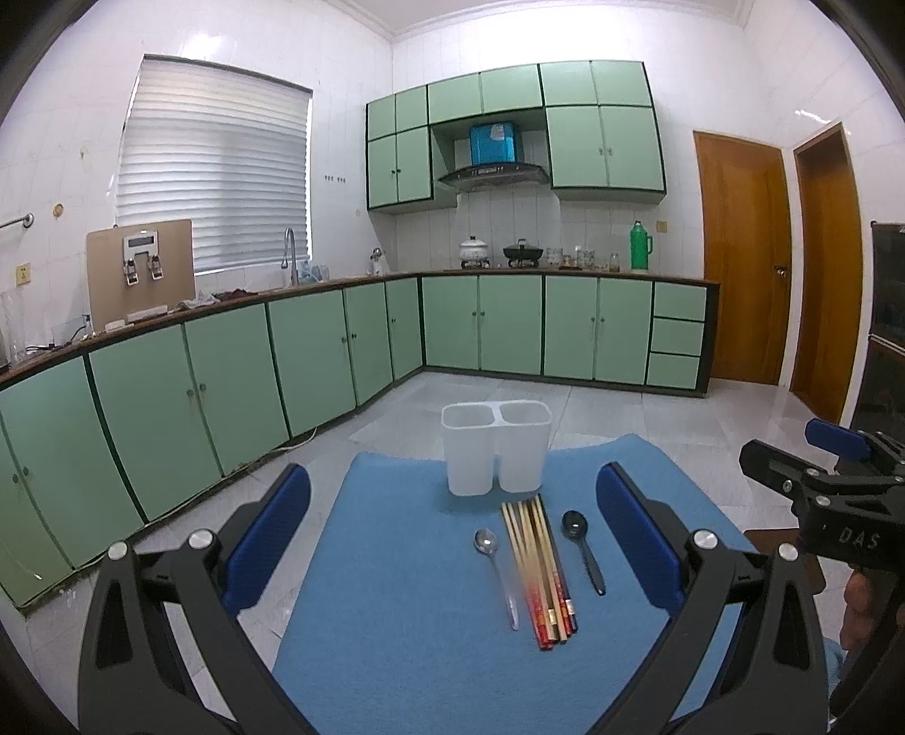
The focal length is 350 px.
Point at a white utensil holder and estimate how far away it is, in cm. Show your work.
Position in the image: (513, 429)
Edge pixels: (444, 450), (548, 444)
Size in pixels = √((548 - 444)² + (450 - 444)²) = 104 px
Actual size ≈ 14.5 cm
Depth = focal length × actual size / size in pixels = 350 × 14.5 / 104 = 48.8 cm
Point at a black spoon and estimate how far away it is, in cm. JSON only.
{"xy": [573, 522], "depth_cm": 38.7}
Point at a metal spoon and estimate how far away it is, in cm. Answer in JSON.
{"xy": [485, 539], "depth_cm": 39.3}
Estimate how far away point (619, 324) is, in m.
2.028
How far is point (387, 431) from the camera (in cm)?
177.7
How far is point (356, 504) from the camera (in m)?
0.476
